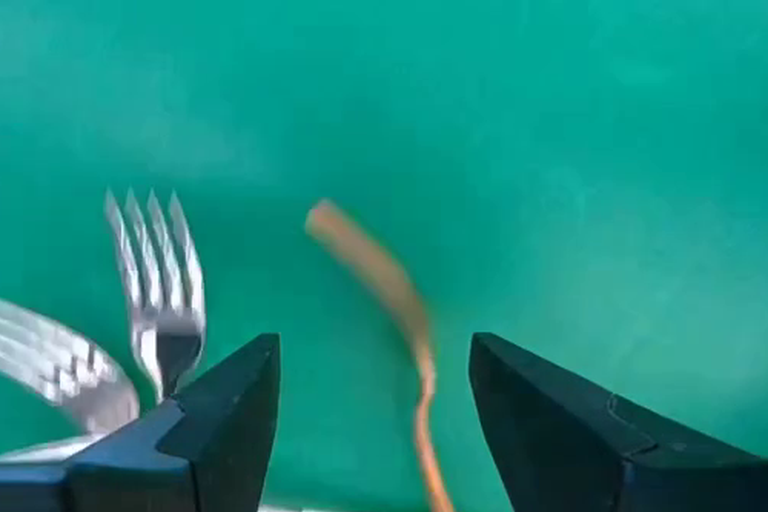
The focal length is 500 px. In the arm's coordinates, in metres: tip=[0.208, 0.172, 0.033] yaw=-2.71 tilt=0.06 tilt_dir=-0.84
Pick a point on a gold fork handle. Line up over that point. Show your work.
Gold fork handle: pixel (380, 292)
Spot straight below the gripper: (379, 307)
Error right in the image ≈ 0.001 m
Error up in the image ≈ 0.004 m
Image right, in the arm's axes = (cos(yaw), sin(yaw)) = (cos(-2.71), sin(-2.71)) = (-0.908, -0.418)
Image up, in the arm's axes = (-sin(yaw), cos(yaw)) = (0.418, -0.908)
Move = error right × image right + error up × image up = 0.001 × (-0.908, -0.418) + 0.004 × (0.418, -0.908) = (0.001, -0.004) m
New position = tip + move = (0.208, 0.172) + (0.001, -0.004) = (0.209, 0.168) m
Distance to move = √(0.001² + (-0.004)²) = 0.004 m
Lined up already (within 0.02 m)? 0.004 < 0.02, so yes
